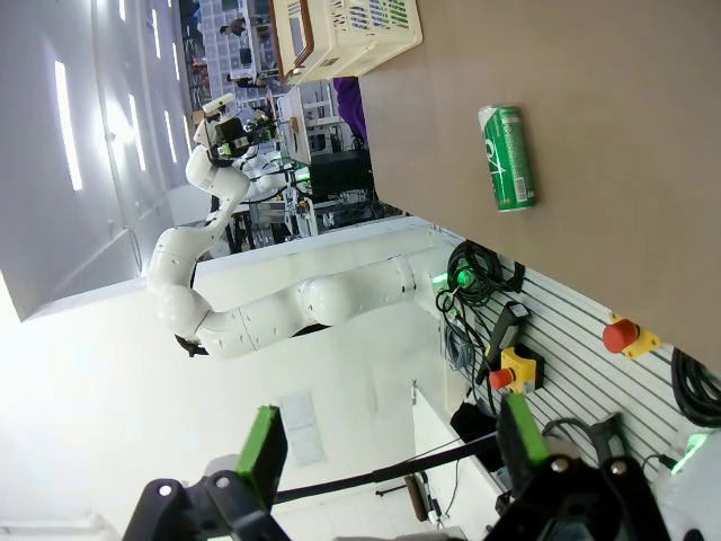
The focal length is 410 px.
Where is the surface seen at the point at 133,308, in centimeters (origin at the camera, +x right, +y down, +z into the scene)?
(-66.5, 7.5, 114.4)

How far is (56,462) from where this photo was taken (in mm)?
1220

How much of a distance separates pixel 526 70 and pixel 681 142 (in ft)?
0.76

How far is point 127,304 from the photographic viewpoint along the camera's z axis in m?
1.14

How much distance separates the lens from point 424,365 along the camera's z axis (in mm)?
1331

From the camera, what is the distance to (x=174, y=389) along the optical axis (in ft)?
4.03

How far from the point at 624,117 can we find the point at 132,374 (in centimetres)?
139.5

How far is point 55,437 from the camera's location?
3.926ft

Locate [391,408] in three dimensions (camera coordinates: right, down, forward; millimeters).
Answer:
(141, 423, 1350)

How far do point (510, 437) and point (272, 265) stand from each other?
3.563 ft

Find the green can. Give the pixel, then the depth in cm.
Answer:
(509,158), 44.5 cm

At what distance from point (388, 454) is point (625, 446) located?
103.2 centimetres

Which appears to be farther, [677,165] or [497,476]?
[497,476]

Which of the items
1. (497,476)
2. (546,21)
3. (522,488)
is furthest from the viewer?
(497,476)

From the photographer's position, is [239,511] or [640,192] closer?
[239,511]

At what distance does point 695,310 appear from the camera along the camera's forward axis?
27.3 cm

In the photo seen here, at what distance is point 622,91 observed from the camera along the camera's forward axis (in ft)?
0.98

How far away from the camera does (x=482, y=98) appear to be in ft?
1.75
